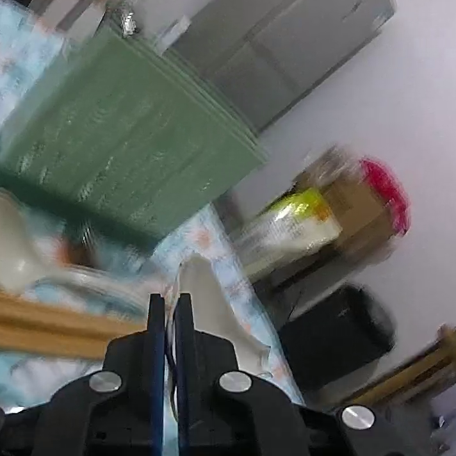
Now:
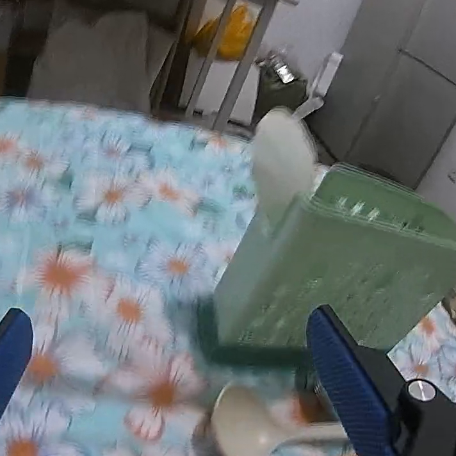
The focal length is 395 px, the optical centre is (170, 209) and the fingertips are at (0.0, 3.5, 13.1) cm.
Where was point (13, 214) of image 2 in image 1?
out of view
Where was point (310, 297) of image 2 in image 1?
[94, 132]
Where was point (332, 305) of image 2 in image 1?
[112, 151]
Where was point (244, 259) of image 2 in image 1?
[39, 86]
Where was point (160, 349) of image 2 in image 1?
out of view
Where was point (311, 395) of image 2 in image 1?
[78, 245]
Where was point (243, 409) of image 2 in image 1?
[8, 229]
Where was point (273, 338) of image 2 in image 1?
[50, 172]
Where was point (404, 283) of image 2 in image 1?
[185, 154]
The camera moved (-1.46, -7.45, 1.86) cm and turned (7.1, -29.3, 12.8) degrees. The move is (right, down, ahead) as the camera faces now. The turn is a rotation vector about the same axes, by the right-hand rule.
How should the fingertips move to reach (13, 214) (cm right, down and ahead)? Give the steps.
Same point in image 1: out of view, so can't triangulate
Depth ≈ 30.2 cm
Right of the camera ≈ -12.7 cm
Down from the camera ≈ 0.4 cm
From the fingertips = (right, down, depth) − fingertips = (-12.7, 0.4, 30.2) − (0.0, 3.5, 13.1) = (-12.7, -3.1, 17.1) cm
Between the fingers? no
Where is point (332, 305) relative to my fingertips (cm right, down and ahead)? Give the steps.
Same point in image 1: (112, 151)
Lens distortion: too large to triangulate
Depth ≈ 23.8 cm
Right of the camera ≈ 10.6 cm
Down from the camera ≈ 6.3 cm
From the fingertips = (right, down, depth) − fingertips = (10.6, 6.3, 23.8) − (0.0, 3.5, 13.1) = (10.6, 2.8, 10.7) cm
Between the fingers? no
